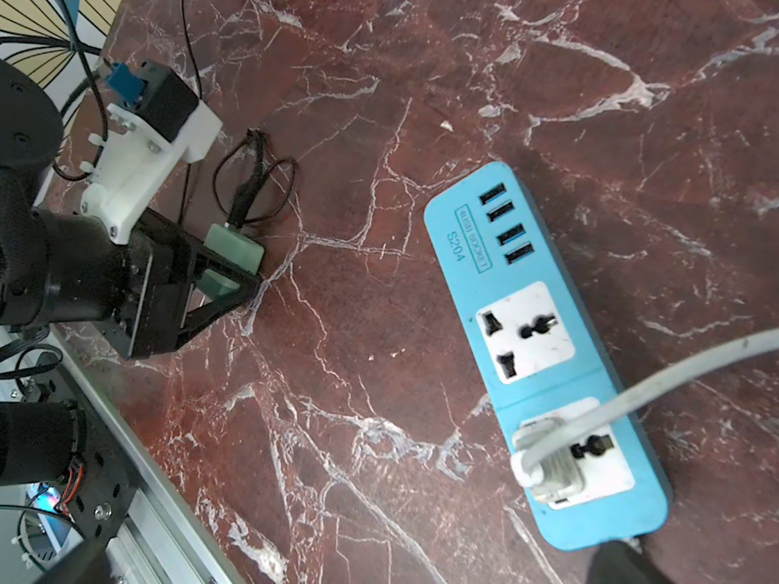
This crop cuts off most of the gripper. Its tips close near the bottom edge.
Input: In this image, is the white plug at x=547, y=467 less than 210mm from the tips of the fingers?
Output: yep
